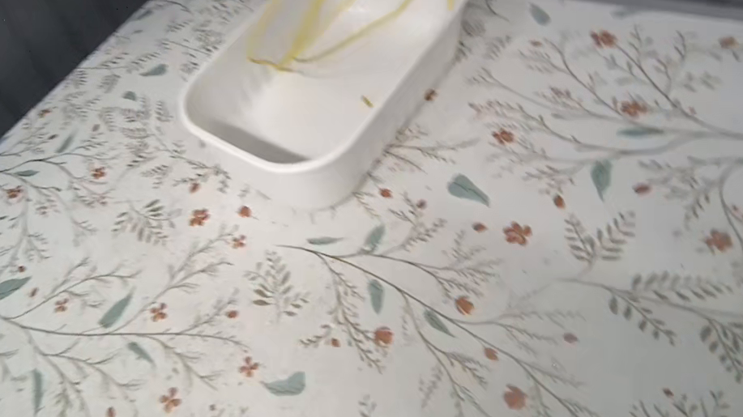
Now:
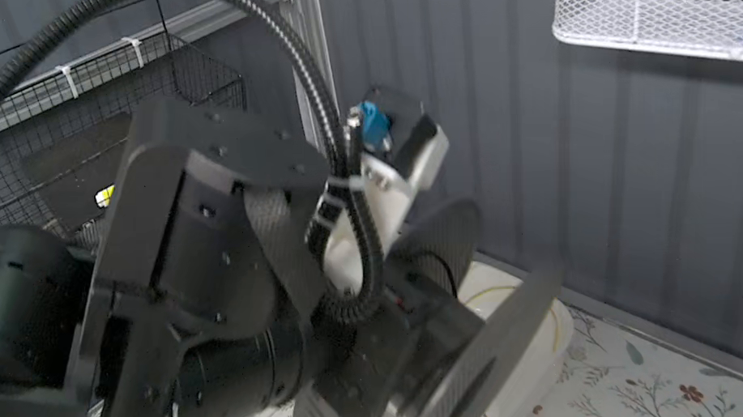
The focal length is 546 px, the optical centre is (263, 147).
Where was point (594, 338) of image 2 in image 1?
[493, 9]
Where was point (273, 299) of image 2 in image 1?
out of view
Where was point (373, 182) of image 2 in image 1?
out of view
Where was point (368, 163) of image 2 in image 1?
out of view
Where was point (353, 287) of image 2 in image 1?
out of view
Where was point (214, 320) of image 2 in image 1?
out of view
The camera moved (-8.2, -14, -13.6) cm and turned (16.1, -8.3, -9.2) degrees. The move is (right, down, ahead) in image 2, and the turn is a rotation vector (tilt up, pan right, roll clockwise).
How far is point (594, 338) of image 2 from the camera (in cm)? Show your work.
In image 1: (493, 9)
Lens distortion: small, but non-square pixels can throw off triangulation
Estimated depth ≈ 60.9 cm
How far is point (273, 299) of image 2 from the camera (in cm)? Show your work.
In image 1: out of view, so can't triangulate
Estimated depth ≈ 19.1 cm
